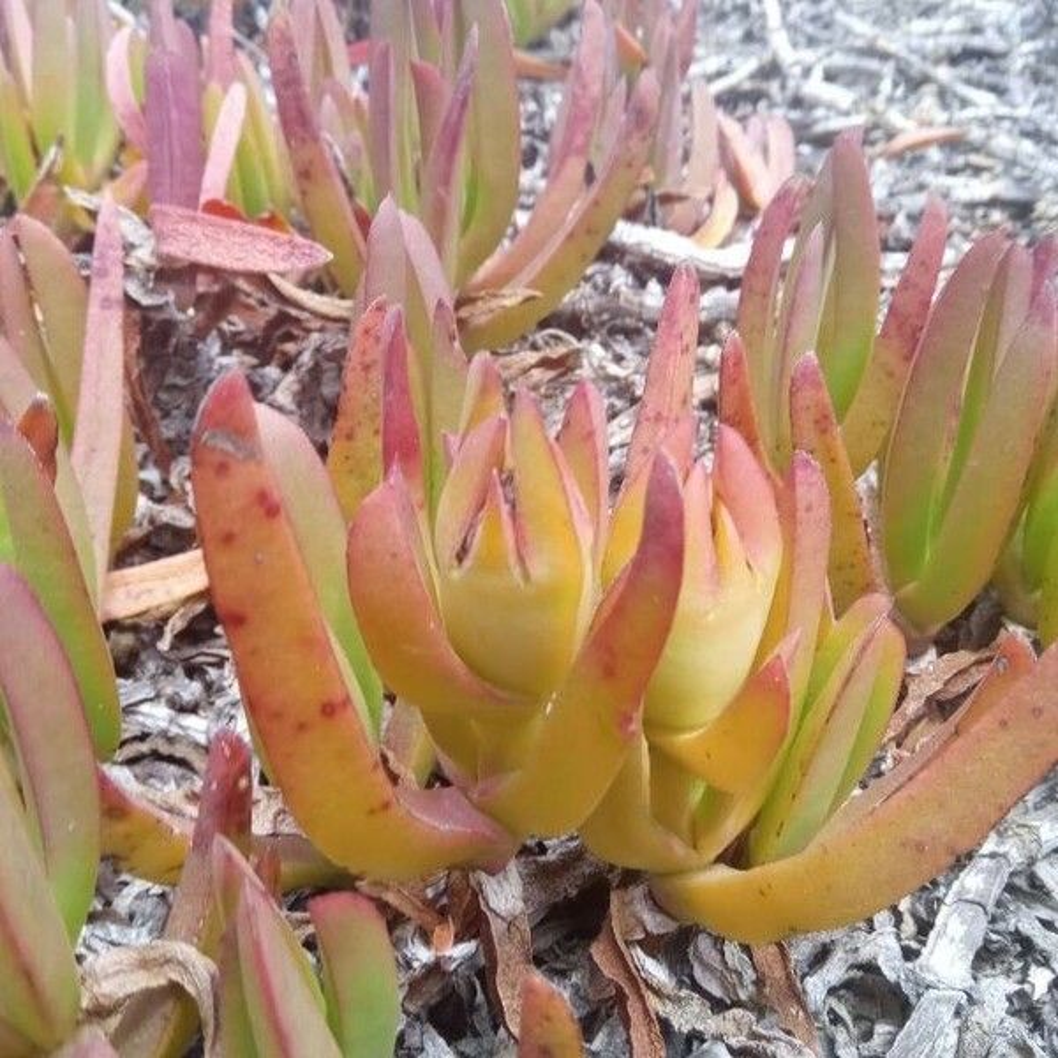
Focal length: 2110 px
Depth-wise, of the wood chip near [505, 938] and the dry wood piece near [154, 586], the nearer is the wood chip.
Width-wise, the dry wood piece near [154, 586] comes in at 0.01 m.
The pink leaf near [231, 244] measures 0.01 m across.
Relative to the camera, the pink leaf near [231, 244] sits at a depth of 0.46 m.
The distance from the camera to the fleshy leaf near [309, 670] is 0.29 m.
